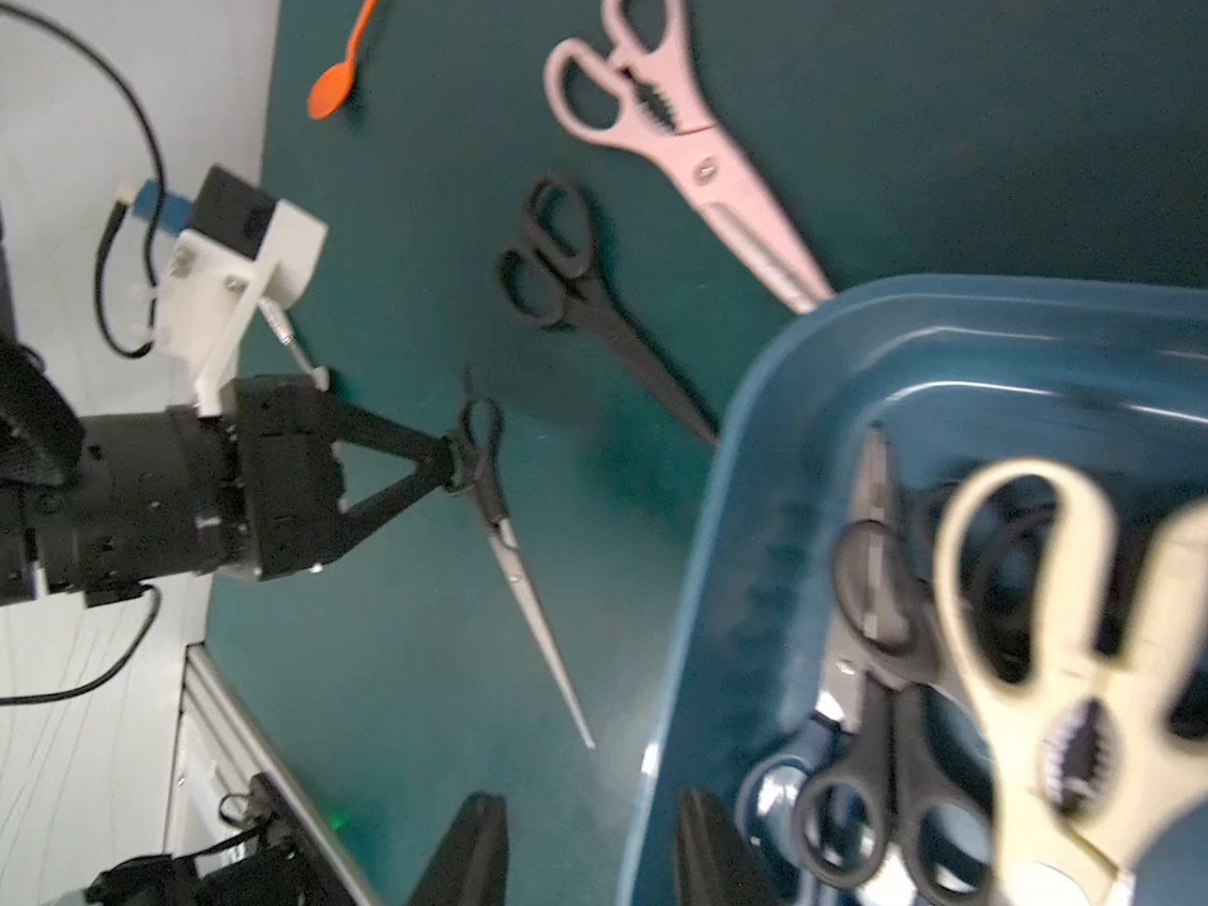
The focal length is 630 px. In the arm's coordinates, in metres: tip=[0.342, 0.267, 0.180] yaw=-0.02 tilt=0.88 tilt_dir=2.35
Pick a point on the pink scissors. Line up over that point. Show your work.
Pink scissors: pixel (688, 145)
Going straight down, the gripper lands at: (871, 684)
Offset right in the image ≈ -0.063 m
Offset up in the image ≈ 0.203 m
Image right, in the arm's axes = (cos(yaw), sin(yaw)) = (cos(-0.02), sin(-0.02)) = (1.000, -0.020)
Image up, in the arm's axes = (-sin(yaw), cos(yaw)) = (0.020, 1.000)
Move = offset right × image right + offset up × image up = -0.063 × (1.000, -0.020) + 0.203 × (0.020, 1.000) = (-0.059, 0.204) m
New position = tip + move = (0.342, 0.267) + (-0.059, 0.204) = (0.283, 0.471) m
Length of the move = √((-0.059)² + 0.204²) = 0.212 m
Lined up already (within 0.02 m)? 0.212 ≥ 0.02, so no
